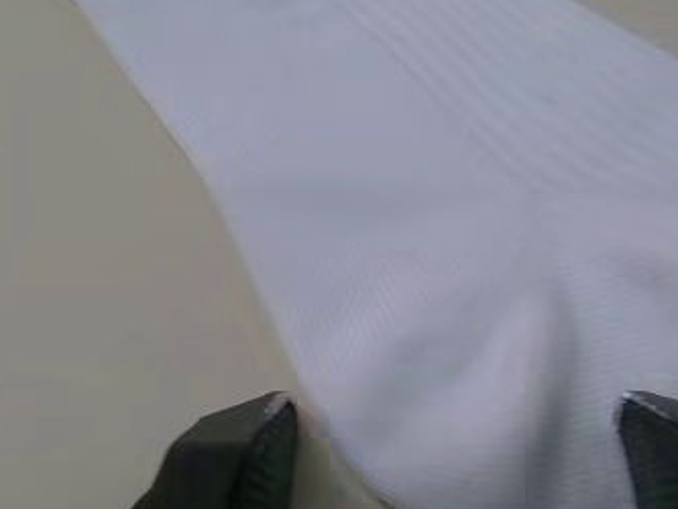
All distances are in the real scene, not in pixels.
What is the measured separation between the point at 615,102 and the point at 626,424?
0.234 ft

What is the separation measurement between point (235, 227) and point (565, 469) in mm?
61

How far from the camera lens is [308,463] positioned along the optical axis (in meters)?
0.097

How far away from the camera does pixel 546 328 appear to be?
99mm

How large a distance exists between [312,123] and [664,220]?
0.059 metres

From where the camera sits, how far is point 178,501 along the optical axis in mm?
66

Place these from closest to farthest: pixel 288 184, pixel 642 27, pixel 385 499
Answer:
pixel 385 499 → pixel 288 184 → pixel 642 27

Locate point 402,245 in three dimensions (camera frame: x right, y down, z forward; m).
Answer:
(0.009, -0.001, 0.110)

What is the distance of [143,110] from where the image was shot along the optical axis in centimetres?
13.9

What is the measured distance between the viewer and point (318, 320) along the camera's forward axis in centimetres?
10.4

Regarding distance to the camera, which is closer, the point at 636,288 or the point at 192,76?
the point at 636,288

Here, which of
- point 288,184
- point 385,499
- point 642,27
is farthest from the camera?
point 642,27

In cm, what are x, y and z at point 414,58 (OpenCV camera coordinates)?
(1.4, -3.6, 15.1)

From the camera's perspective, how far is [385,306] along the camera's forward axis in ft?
0.338

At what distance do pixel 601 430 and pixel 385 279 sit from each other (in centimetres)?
3.4

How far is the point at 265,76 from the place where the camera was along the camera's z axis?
0.144m

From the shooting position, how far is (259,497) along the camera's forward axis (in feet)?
0.243

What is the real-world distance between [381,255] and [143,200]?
4.0 centimetres

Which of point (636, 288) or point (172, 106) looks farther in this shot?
point (172, 106)

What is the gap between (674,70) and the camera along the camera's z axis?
5.94 inches

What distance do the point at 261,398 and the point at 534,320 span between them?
36 millimetres

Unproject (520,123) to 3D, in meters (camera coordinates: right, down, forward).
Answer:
(0.031, -0.022, 0.135)

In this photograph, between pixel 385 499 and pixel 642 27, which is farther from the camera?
pixel 642 27
